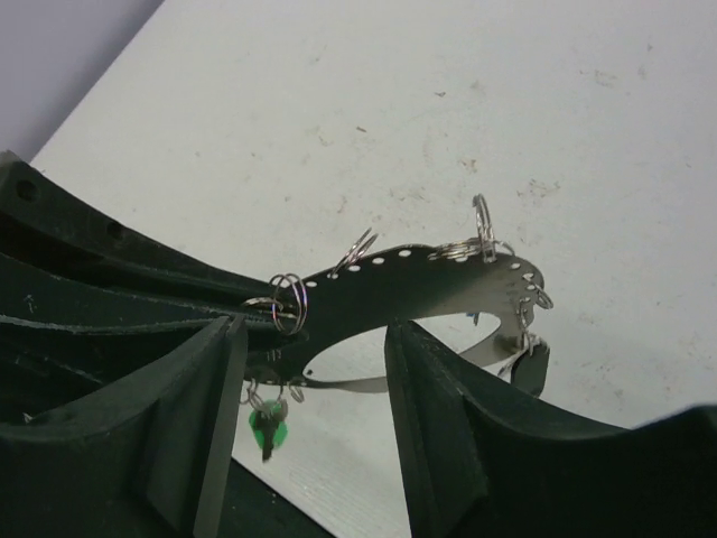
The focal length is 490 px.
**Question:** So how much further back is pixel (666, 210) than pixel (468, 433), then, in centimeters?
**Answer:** about 36.1 cm

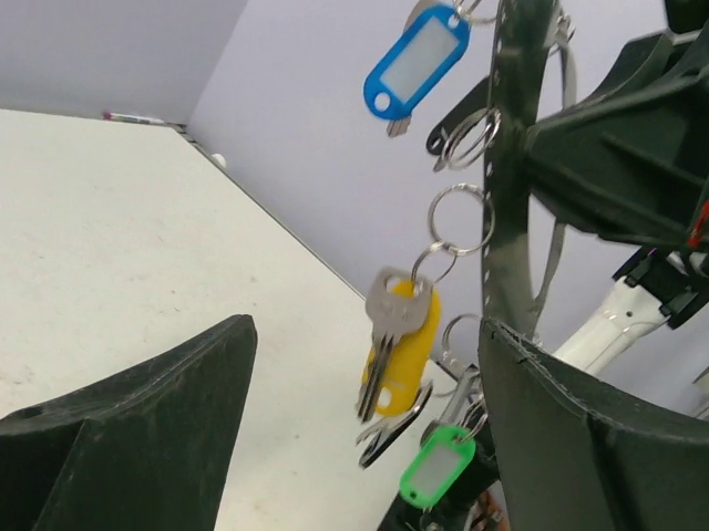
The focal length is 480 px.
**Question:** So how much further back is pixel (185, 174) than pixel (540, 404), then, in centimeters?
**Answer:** about 71.2 cm

